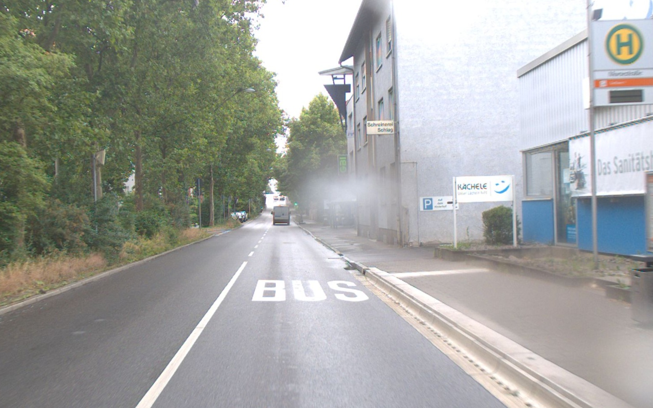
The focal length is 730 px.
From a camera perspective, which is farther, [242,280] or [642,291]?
[242,280]

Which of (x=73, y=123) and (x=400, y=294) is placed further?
(x=73, y=123)

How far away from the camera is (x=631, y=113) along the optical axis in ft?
52.6

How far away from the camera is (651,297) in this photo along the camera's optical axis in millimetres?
8007

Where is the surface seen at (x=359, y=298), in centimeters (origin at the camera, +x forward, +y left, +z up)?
(1310, -59, -163)

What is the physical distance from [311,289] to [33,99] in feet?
23.4

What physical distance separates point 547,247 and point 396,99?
10.2m

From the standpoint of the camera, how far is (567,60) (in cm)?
1943

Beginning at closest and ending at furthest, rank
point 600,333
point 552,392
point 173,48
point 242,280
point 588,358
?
point 552,392 < point 588,358 < point 600,333 < point 242,280 < point 173,48

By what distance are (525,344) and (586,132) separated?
11.6 m

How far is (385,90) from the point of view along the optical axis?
31.2 m

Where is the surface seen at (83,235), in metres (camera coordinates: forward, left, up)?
(20.56, 6.96, -0.86)

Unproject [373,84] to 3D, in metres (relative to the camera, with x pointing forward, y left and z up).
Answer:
(34.71, -2.22, 5.42)

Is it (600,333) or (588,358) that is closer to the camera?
(588,358)

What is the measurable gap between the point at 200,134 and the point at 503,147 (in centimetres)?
2165

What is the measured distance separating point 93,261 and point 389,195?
1567cm

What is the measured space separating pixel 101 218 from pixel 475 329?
1448 centimetres

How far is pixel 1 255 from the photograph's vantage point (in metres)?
14.3

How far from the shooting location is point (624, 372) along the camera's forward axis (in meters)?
6.05

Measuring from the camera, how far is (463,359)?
7657 millimetres

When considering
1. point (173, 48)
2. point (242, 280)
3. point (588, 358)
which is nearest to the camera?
point (588, 358)

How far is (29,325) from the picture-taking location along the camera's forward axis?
10092mm

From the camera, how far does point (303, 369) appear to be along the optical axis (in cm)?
721
